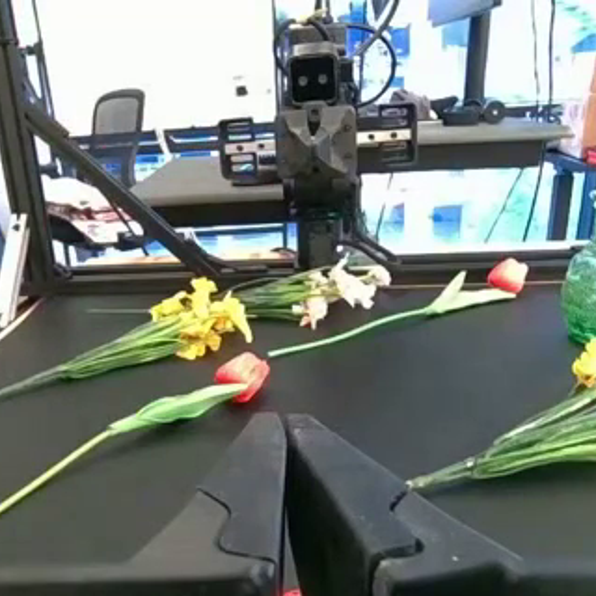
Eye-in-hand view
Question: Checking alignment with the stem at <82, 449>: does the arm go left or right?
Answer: Left for the stem at <82, 449>.

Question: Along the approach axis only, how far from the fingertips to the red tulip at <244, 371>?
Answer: 34.3 cm more.

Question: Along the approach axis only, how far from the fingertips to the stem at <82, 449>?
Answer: 27.9 cm forward.

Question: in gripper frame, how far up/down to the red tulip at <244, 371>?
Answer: It's 13.8 cm down.

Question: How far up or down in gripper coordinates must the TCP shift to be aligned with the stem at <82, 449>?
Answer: It's 17.1 cm down in the gripper's frame.

